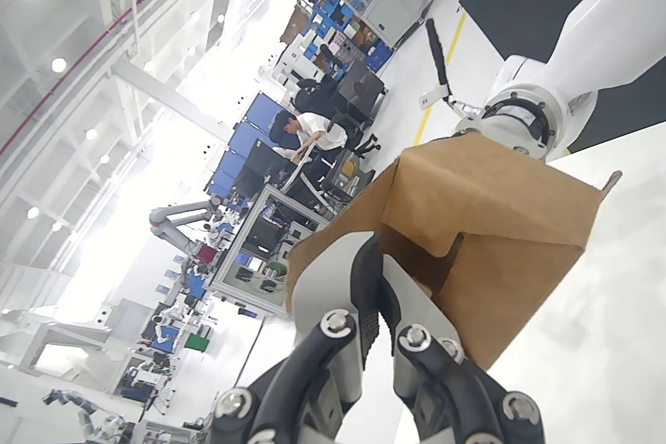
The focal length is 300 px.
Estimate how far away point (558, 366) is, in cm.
41.9
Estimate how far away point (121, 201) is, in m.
6.413
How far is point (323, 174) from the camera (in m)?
3.363
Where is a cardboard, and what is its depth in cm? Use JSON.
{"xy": [488, 226], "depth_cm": 12.5}
